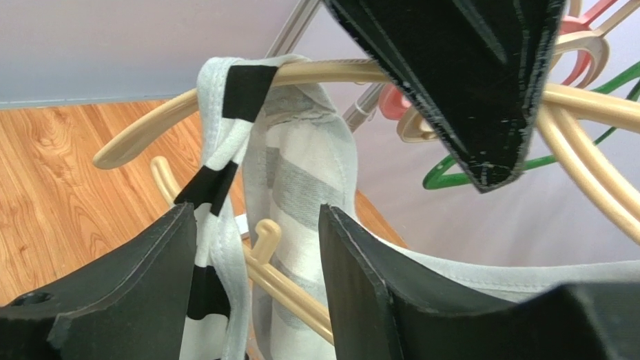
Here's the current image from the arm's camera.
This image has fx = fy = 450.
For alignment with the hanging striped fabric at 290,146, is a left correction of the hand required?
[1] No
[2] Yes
[1]
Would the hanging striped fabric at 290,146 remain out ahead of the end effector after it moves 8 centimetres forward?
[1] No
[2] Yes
[1]
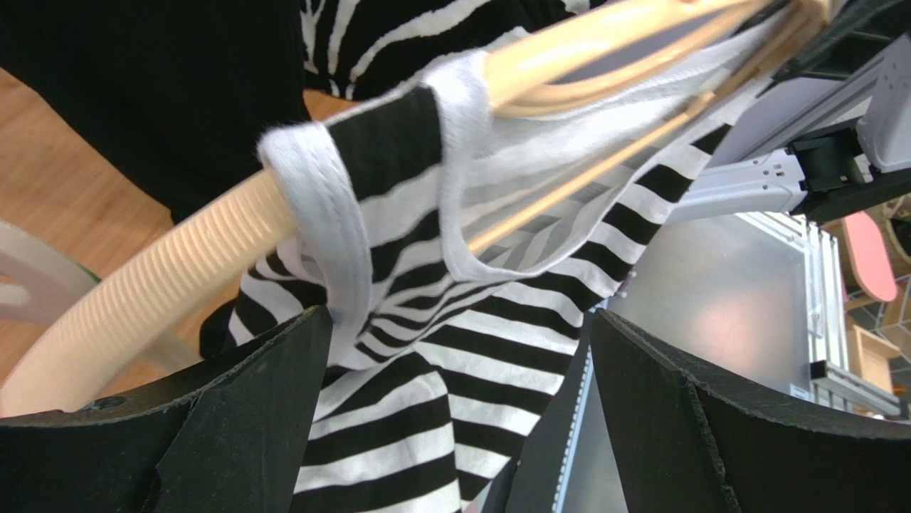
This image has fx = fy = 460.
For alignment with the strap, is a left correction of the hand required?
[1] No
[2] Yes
[2]
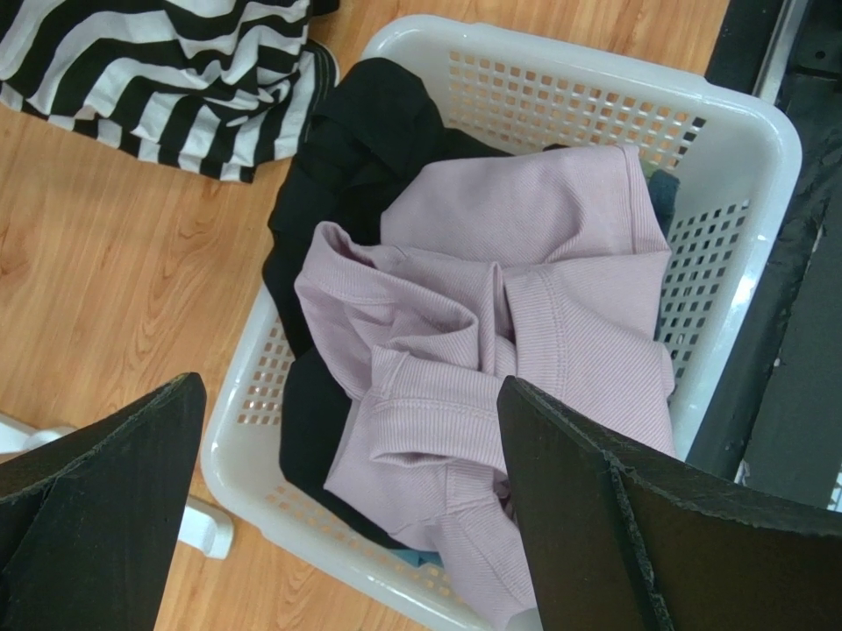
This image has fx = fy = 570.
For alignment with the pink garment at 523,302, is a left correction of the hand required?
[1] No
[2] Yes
[1]
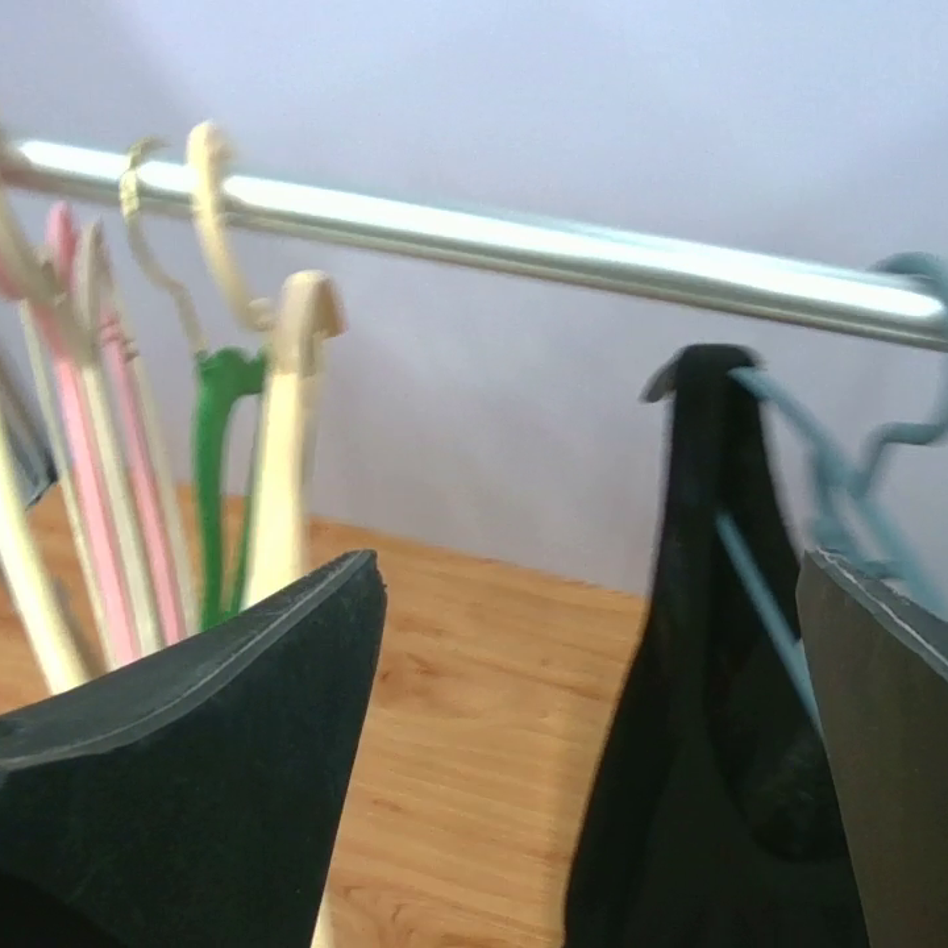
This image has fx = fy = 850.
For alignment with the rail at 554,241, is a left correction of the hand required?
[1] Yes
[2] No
[1]
